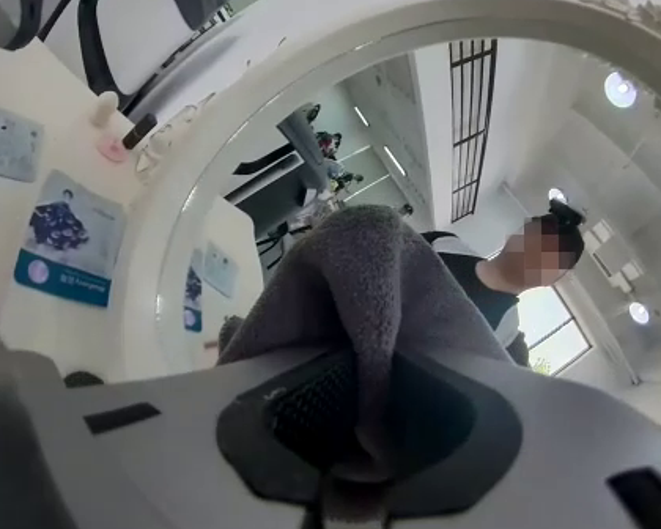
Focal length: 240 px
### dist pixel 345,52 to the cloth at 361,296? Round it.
12in

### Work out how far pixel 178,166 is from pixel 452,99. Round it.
146in

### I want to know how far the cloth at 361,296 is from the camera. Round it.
4in

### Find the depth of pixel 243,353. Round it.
4in

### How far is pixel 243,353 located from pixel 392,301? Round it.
3in

